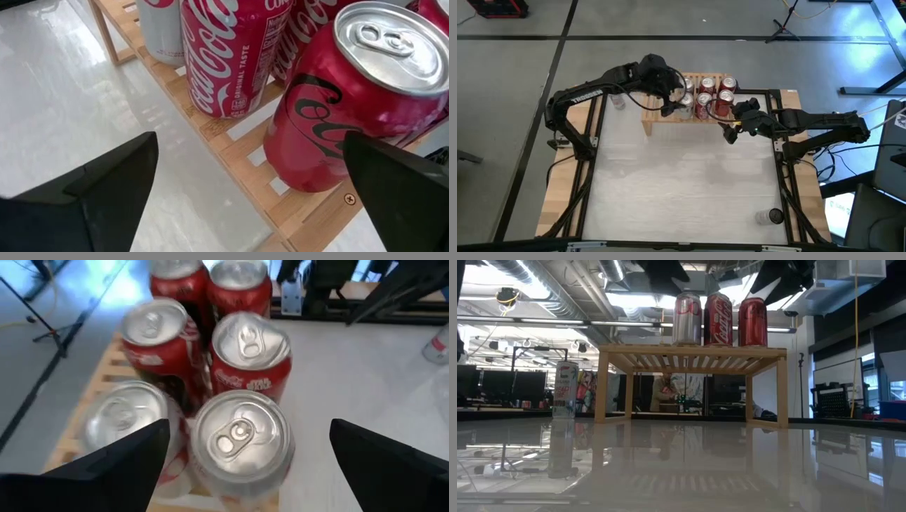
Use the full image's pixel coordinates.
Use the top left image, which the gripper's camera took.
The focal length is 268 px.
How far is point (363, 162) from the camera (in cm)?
9.3
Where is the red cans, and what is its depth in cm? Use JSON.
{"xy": [235, 38], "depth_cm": 14.1}
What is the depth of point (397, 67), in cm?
10.5
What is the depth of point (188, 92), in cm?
23.8
